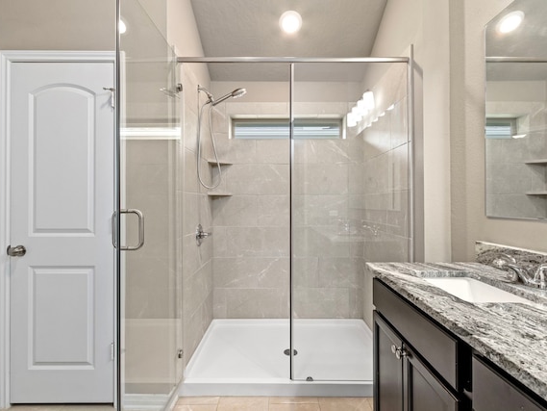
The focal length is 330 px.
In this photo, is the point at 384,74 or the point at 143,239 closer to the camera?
the point at 143,239

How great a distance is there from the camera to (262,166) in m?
3.17

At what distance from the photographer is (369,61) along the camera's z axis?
2.11m

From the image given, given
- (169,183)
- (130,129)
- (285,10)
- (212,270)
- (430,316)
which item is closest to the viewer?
(430,316)

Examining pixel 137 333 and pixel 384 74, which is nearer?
pixel 137 333

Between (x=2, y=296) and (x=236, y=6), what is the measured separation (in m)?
2.53

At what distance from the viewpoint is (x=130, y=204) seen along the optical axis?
1379 millimetres

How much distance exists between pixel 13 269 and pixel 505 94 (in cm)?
277

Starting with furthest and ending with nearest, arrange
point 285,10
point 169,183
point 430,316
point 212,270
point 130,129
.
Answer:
point 212,270 → point 285,10 → point 169,183 → point 130,129 → point 430,316

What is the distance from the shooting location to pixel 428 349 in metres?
0.99

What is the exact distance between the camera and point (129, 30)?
1.35 metres

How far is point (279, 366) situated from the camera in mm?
2296

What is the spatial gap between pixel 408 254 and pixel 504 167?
2.55 feet

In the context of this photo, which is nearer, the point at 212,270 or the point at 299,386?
the point at 299,386

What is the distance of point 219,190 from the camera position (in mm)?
3136

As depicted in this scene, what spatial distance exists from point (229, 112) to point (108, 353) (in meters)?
2.18

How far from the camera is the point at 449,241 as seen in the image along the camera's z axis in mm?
1897

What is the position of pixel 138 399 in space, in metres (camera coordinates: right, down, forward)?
(-0.61, 0.88, 1.51)

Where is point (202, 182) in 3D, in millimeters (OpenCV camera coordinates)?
(-582, -189, 2735)

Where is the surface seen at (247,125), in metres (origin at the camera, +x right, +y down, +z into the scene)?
(-0.25, -0.76, 3.17)

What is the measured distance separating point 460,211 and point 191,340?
1941mm

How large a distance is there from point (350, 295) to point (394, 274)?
955 mm

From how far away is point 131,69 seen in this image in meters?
1.39
